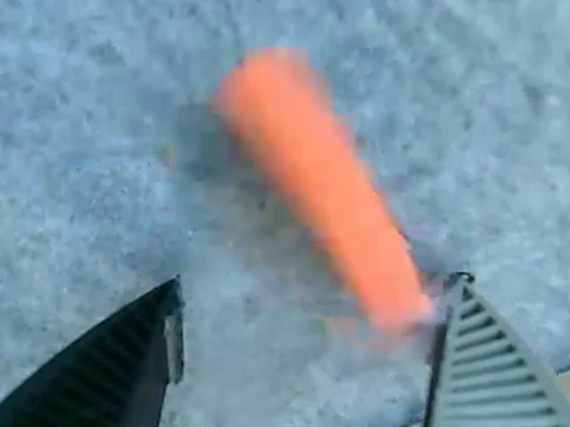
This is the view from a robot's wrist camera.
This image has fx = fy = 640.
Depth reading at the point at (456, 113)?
approx. 11.1cm
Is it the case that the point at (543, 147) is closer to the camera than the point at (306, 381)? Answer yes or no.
yes
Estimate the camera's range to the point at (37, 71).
approx. 10.2cm
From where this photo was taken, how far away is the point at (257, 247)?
approx. 12.0cm
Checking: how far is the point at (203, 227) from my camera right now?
approx. 11.7cm
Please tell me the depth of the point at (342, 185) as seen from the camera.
approx. 11.4cm
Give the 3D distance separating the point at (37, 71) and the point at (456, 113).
approx. 7.0cm
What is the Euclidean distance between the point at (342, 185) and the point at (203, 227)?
approx. 2.6cm
